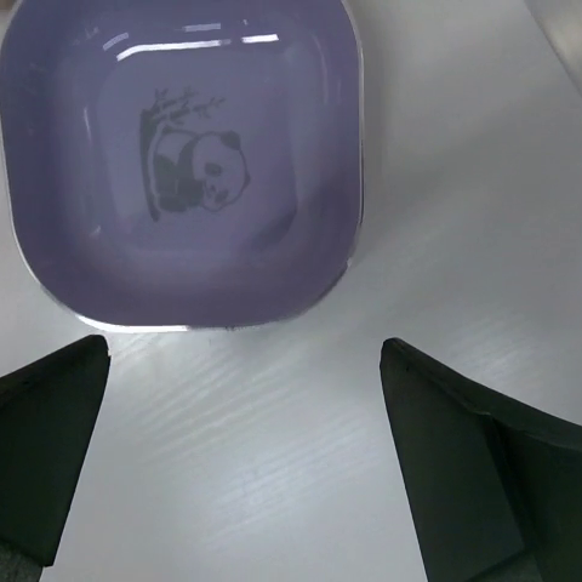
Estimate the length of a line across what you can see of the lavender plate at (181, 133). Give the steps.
Actual size ≈ 14.3 cm
Opposite edges: (6, 163), (360, 163)
Size in pixels = 360 - 6 = 354 px
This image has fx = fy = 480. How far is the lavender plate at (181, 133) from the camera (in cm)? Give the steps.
Depth = focal length * actual size / size in pixels = 480 * 14.3 / 354 = 19.4 cm
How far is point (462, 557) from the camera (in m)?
0.090
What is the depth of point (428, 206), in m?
0.202
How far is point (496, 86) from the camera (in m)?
0.191
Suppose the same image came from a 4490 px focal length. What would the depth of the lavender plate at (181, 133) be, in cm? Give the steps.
Depth = focal length * actual size / size in pixels = 4490 * 14.3 / 354 = 181.4 cm
